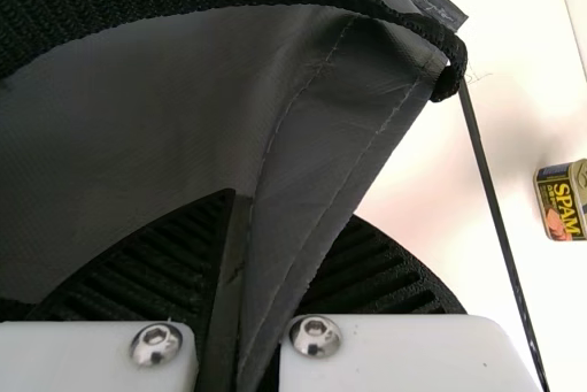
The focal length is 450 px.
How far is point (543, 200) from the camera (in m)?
0.55
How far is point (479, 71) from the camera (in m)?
0.53
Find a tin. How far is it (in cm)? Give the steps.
Pixel: (572, 210)
Endpoints: (561, 164), (579, 239)
Size in pixels = √((579 − 561)² + (239 − 164)²) = 77 px
Actual size ≈ 9.1 cm
Distance from the camera = focal length × actual size / size in pixels = 450 × 9.1 / 77 = 53.2 cm
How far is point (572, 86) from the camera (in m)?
0.64
